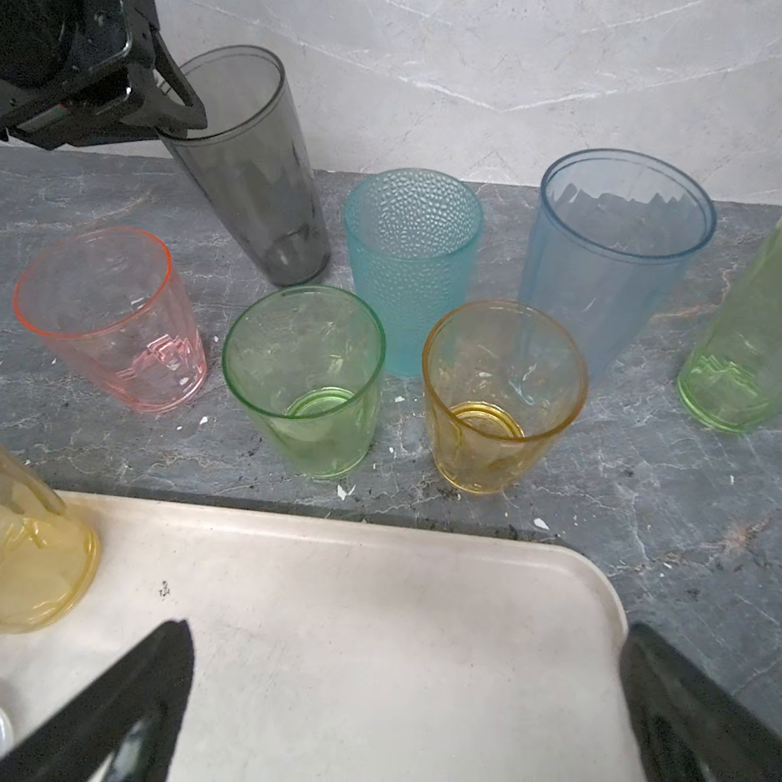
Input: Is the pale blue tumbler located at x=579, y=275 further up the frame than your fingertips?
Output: Yes.
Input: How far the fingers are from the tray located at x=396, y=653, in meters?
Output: Approx. 0.157 m.
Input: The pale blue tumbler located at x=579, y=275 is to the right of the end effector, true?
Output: Yes.
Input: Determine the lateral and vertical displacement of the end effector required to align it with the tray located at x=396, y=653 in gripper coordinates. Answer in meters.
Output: Left: 0.009 m / down: 0.130 m.
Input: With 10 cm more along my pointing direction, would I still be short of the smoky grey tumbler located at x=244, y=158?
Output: Yes.
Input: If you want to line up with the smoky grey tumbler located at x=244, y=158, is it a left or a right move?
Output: Left.
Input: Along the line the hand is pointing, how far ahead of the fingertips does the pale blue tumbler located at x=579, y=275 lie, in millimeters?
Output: Approx. 151 mm.
